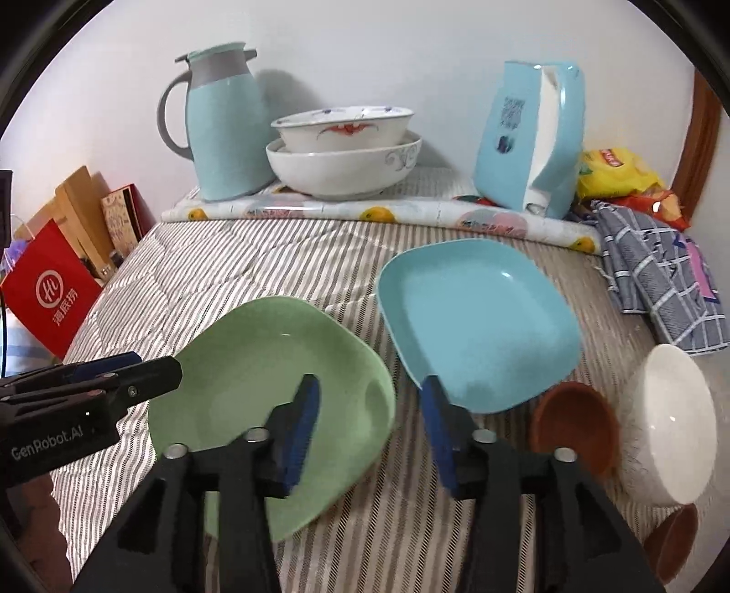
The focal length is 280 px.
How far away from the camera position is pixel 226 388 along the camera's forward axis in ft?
0.566

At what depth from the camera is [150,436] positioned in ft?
0.389

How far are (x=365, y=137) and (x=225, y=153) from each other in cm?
20.2

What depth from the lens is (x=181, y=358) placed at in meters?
0.163

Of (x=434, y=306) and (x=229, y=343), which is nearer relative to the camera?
(x=229, y=343)

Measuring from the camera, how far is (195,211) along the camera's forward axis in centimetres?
31.5

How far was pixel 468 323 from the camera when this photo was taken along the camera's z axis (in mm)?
206

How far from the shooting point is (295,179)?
0.279 m

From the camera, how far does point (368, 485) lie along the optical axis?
0.141 meters

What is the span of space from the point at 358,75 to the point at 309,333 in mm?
395

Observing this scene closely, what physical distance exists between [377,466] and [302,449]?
0.283 ft

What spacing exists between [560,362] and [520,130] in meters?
0.253

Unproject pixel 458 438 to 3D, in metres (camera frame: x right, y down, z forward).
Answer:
(0.026, 0.038, 0.075)

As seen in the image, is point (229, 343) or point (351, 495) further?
point (229, 343)

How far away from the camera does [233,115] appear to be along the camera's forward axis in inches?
10.72

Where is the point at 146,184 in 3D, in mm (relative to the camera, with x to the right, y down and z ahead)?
(-557, -313, 476)

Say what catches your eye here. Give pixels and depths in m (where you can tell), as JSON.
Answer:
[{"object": "brown bowl", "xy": [575, 424], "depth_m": 0.141}, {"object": "green plate", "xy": [269, 383], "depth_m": 0.176}, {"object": "checked cloth", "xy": [662, 283]}, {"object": "blue thermos jug", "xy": [224, 123], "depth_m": 0.272}, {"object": "blue plate", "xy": [475, 319], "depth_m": 0.208}, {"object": "red bag", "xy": [50, 288]}]

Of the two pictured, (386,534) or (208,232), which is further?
(208,232)
